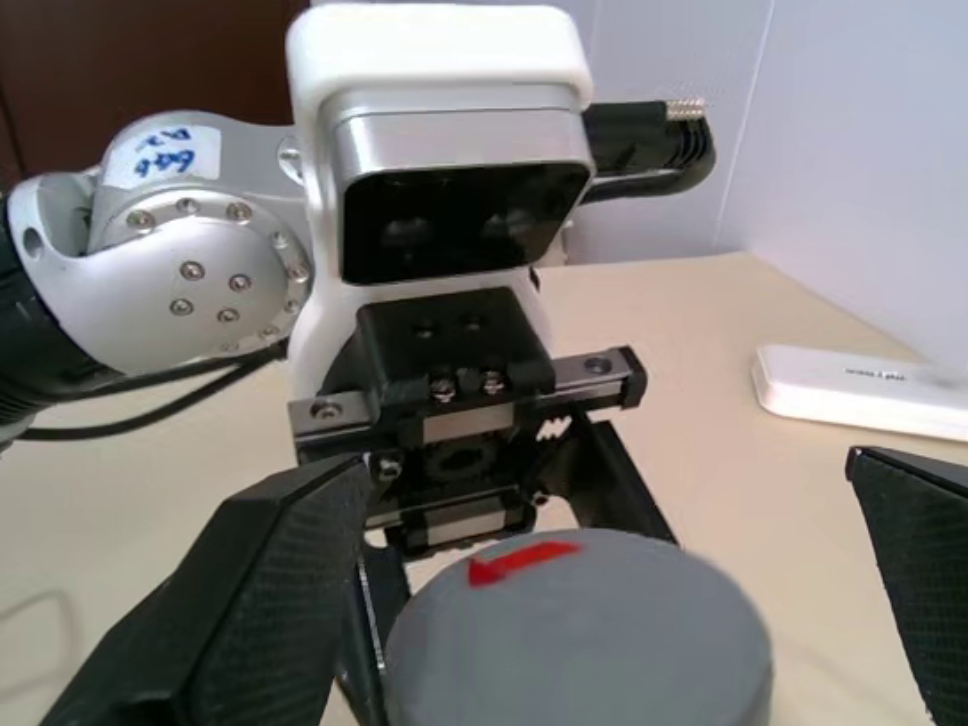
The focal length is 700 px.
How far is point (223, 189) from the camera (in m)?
0.185
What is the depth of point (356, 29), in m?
0.103
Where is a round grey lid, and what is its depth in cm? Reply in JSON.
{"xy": [579, 678], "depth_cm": 7.8}
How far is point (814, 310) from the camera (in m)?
0.776
